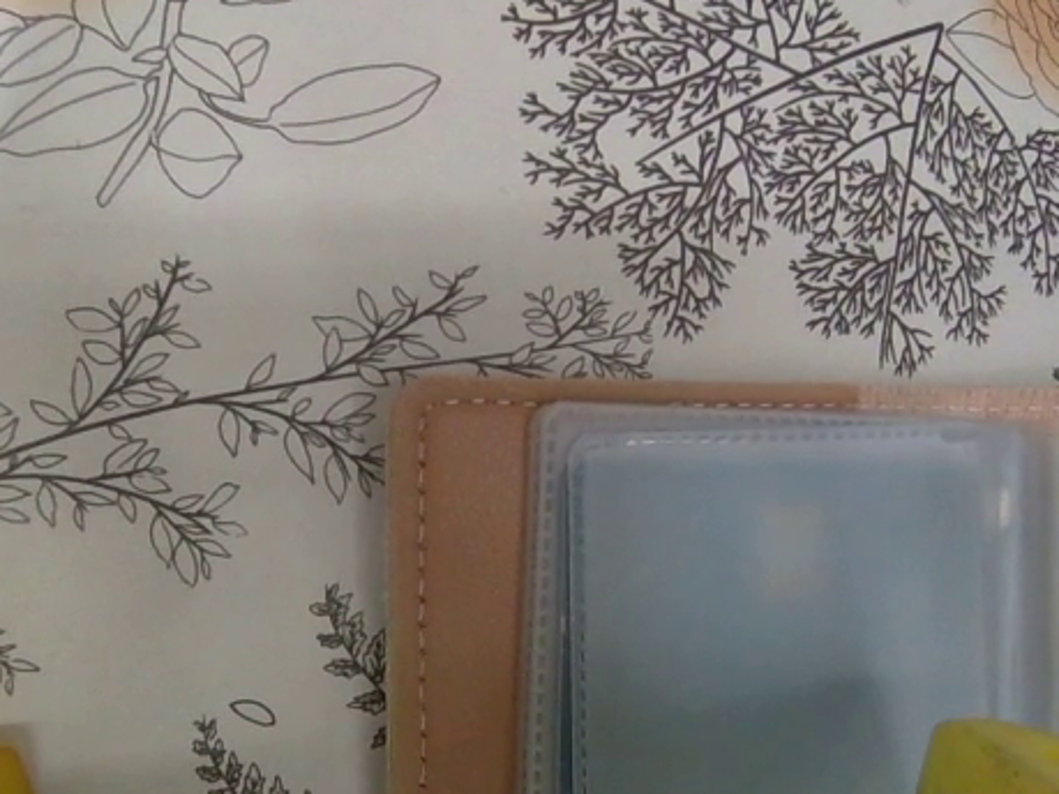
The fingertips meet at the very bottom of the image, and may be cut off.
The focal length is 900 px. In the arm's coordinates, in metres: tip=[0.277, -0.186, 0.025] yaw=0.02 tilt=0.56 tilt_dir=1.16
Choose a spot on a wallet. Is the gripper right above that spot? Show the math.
Wallet: at (693, 612)
Going straight down, the gripper lands at: (446, 749)
Gap right in the image ≈ 0.030 m
Gap up in the image ≈ 0.015 m
Image right, in the arm's axes = (cos(yaw), sin(yaw)) = (cos(0.02), sin(0.02)) = (1.000, 0.020)
Image up, in the arm's axes = (-sin(yaw), cos(yaw)) = (-0.020, 1.000)
Move = gap right * image right + gap up * image up = 0.030 * (1.000, 0.020) + 0.015 * (-0.020, 1.000) = (0.030, 0.016) m
Goal = tip + move = (0.277, -0.186) + (0.030, 0.016) = (0.307, -0.170) m
Length of the move = sqrt(0.030^2 + 0.016^2) = 0.034 m
Lined up (within 0.02 m)? 0.034 >= 0.02, so no
